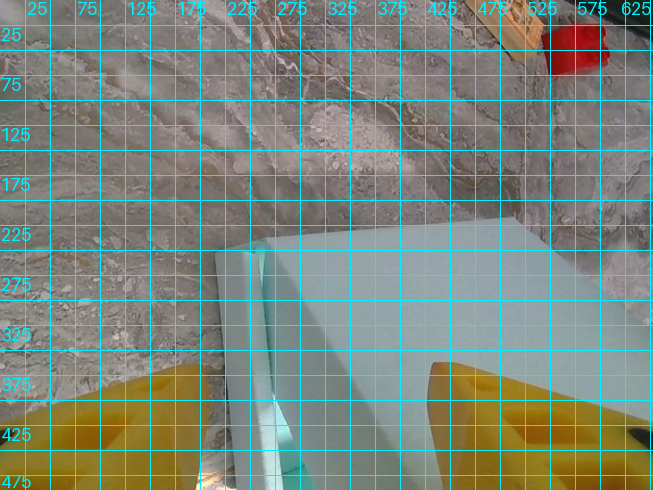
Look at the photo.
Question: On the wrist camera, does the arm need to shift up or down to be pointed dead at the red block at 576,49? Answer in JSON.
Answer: {"answer": "up"}

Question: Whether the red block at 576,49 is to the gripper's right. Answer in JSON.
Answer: {"answer": true}

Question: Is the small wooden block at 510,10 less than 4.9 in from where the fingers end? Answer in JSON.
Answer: {"answer": false}

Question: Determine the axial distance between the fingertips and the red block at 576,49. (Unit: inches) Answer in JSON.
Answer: {"answer_in": 10.6}

